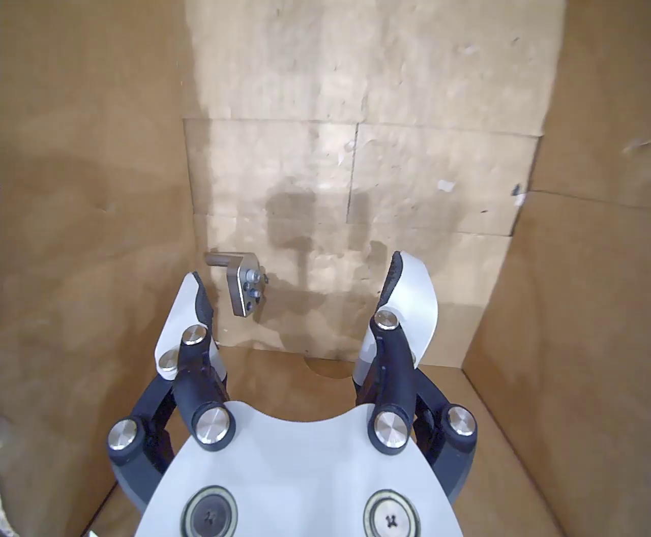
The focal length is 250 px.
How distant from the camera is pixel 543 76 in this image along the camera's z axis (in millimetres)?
126

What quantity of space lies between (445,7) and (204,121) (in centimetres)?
15.2

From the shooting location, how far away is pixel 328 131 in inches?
5.88

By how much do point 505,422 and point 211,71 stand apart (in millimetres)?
282

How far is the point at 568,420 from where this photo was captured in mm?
110

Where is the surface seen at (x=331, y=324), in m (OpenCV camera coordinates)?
(0.019, 0.047, 0.201)

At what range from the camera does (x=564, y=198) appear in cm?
12.2

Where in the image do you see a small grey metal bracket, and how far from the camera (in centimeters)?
(244,289), 16.6 centimeters

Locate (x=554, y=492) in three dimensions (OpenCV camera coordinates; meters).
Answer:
(0.127, 0.114, 0.110)

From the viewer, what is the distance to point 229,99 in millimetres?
147

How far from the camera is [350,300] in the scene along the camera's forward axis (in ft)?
0.627

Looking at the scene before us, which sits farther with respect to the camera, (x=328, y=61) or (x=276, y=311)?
(x=276, y=311)

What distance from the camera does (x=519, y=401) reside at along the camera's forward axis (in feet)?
0.466

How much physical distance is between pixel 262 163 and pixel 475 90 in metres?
0.135

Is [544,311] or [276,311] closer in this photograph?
[544,311]

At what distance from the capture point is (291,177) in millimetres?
161

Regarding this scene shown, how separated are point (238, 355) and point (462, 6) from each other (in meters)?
0.272
